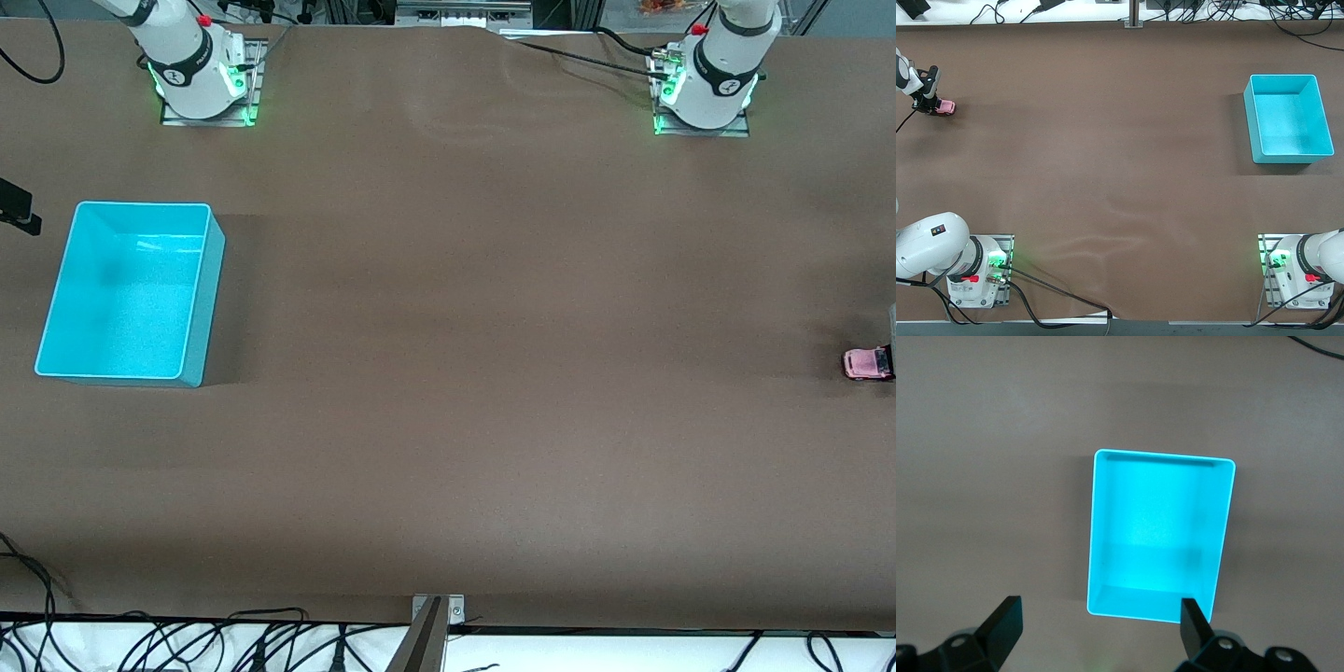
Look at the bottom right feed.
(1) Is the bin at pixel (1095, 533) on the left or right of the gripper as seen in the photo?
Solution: left
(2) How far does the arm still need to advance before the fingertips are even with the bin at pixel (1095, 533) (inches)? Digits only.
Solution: 13.5
